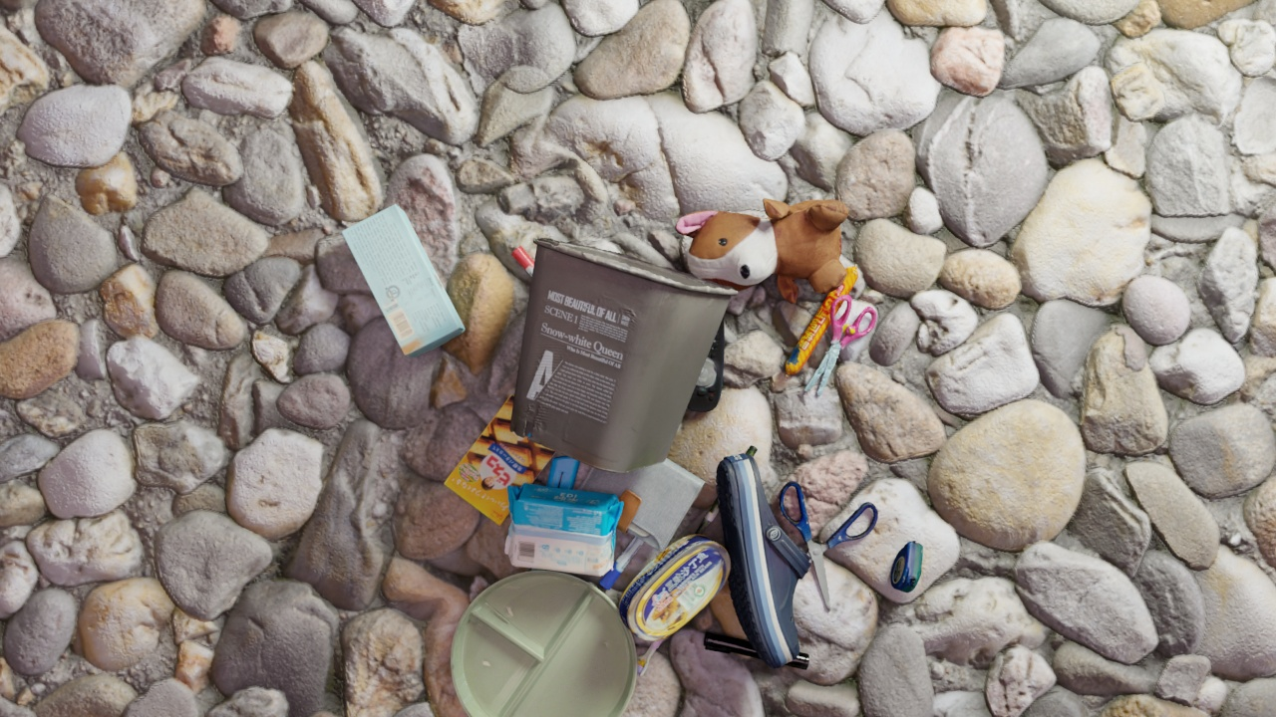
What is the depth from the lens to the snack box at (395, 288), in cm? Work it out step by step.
Edges: (369, 216), (437, 347)
True size across the view ≈ 18.0 cm
Size in the image = sqrt((437 - 369)^2 + (347 - 216)^2) = 148 px
Focal length ≈ 910 px
Distance from the camera = focal length * true size / size in the image = 910 * 18.0 / 148 = 110.7 cm
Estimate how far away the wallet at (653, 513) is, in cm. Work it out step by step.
Edges: (588, 470), (676, 533)
True size across the view ≈ 13.1 cm
Size in the image = sqrt((676 - 588)^2 + (533 - 470)^2) = 108 px
Distance from the camera = focal length * true size / size in the image = 910 * 13.1 / 108 = 110.4 cm
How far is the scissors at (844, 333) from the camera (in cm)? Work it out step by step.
Edges: (850, 295), (815, 396)
True size across the view ≈ 13.2 cm
Size in the image = sqrt((850 - 815)^2 + (396 - 295)^2) = 107 px
Distance from the camera = focal length * true size / size in the image = 910 * 13.2 / 107 = 112.3 cm
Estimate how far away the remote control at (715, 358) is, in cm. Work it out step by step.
Edges: (725, 320), (689, 412)
True size across the view ≈ 12.2 cm
Size in the image = sqrt((725 - 689)^2 + (412 - 320)^2) = 99 px
Distance from the camera = focal length * true size / size in the image = 910 * 12.2 / 99 = 112.1 cm
